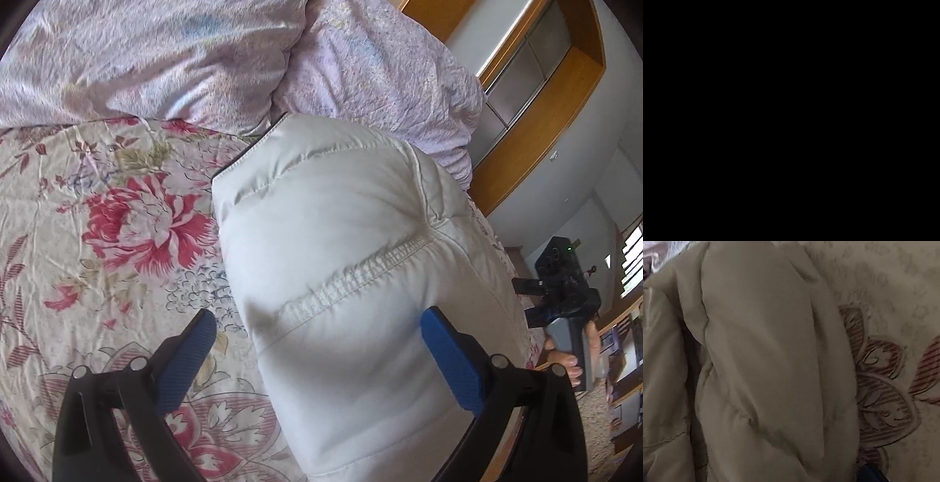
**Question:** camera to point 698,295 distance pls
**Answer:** 121 millimeters

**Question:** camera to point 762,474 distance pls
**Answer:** 84 millimeters

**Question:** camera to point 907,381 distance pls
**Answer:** 122 millimeters

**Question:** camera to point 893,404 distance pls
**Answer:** 124 millimeters

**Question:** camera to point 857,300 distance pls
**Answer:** 148 millimeters

